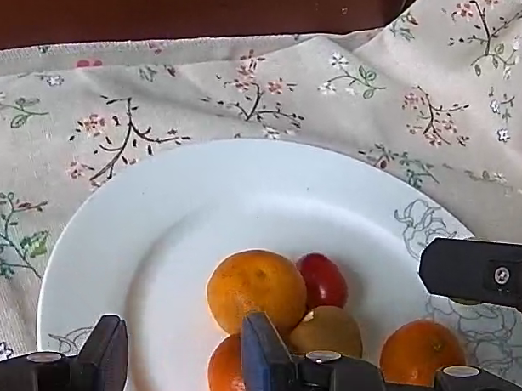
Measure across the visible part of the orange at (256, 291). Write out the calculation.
Actual span: about 3.4 cm
Edges: (206, 291), (305, 292)
Span in the image = sqrt((305 - 206)^2 + (292 - 291)^2) = 99 px
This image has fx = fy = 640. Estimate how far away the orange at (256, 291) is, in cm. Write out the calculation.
Distance from the camera = focal length * actual span / span in the image = 640 * 3.4 / 99 = 22.0 cm
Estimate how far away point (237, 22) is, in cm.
35.6
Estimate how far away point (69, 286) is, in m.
0.217
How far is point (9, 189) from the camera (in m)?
0.261
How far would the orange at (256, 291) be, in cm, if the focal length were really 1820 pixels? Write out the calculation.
Distance from the camera = focal length * actual span / span in the image = 1820 * 3.4 / 99 = 62.5 cm
